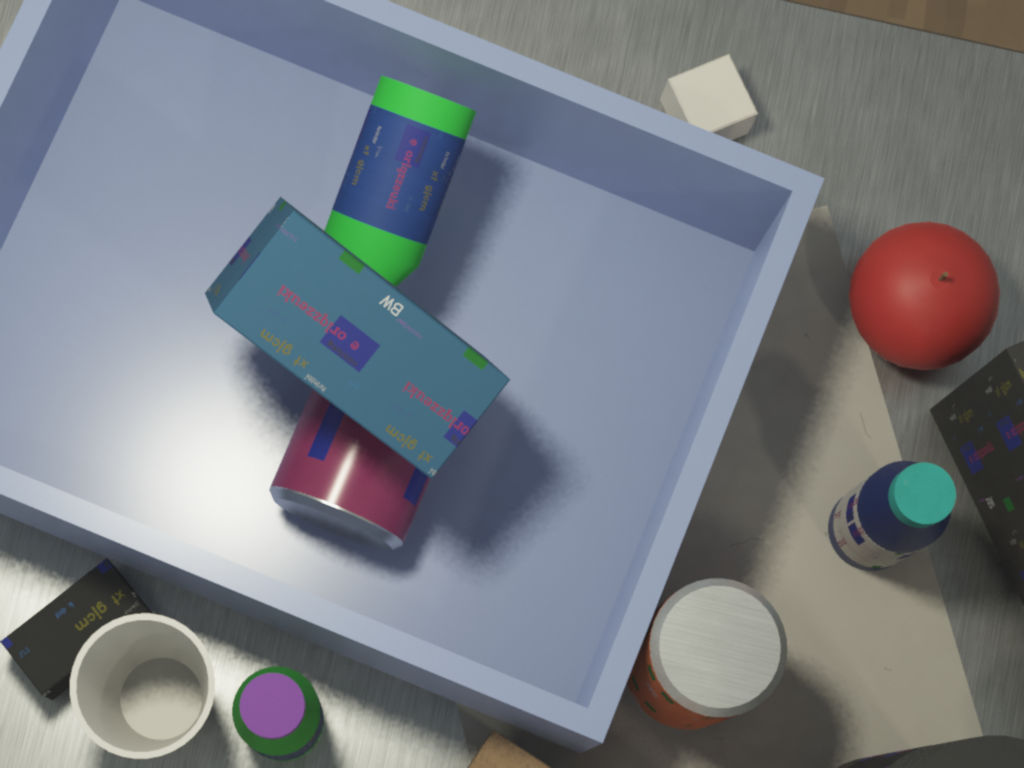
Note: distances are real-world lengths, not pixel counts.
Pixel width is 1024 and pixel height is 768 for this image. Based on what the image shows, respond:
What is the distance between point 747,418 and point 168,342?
0.313 meters

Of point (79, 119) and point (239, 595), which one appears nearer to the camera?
point (239, 595)

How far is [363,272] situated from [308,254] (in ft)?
0.088

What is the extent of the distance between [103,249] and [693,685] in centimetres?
40.1

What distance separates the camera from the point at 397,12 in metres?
1.131

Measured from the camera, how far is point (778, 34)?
126.8cm

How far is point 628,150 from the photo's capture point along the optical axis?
1163 millimetres

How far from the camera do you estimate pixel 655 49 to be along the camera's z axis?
4.142 ft

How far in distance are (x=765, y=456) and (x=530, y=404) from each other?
130 mm

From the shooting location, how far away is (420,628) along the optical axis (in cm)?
118.7

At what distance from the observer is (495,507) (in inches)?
47.33

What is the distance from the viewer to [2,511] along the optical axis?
1172mm

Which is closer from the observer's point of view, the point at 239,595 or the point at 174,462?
the point at 239,595

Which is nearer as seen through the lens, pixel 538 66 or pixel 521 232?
pixel 538 66

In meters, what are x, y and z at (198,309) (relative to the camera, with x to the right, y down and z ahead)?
(-0.168, -0.040, 1.214)

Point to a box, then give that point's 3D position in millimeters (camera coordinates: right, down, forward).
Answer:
(70, 627), at (-222, 122, 1139)

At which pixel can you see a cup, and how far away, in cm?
[142,686], 117.2 cm

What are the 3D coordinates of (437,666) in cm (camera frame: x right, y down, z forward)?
(-3.5, 13.3, 106.7)

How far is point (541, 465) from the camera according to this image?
1208 millimetres
